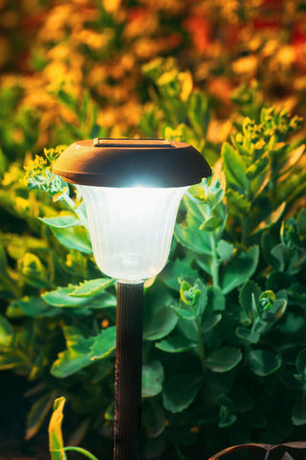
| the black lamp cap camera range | 57.0 centimeters |
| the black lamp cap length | 11.8 centimeters |
